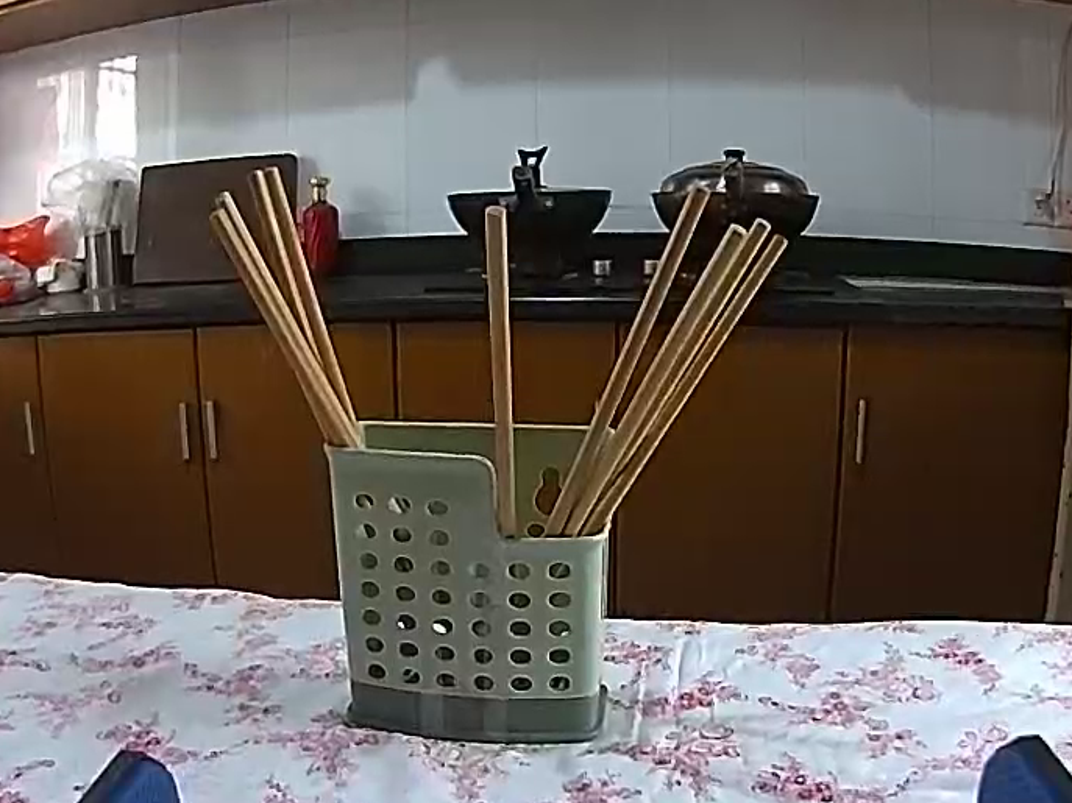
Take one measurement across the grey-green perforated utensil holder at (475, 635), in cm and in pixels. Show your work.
Real size ≈ 15.4 cm
Opposite edges: (468, 424), (468, 738)
Size in pixels = 738 - 424 = 314 px
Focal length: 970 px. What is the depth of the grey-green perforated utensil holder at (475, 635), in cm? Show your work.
Depth = focal length × real size / size in pixels = 970 × 15.4 / 314 = 47.6 cm
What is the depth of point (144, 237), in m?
2.092
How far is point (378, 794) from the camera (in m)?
0.402
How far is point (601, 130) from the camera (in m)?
2.023
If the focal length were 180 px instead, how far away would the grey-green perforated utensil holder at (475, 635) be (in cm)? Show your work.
Depth = focal length × real size / size in pixels = 180 × 15.4 / 314 = 8.8 cm
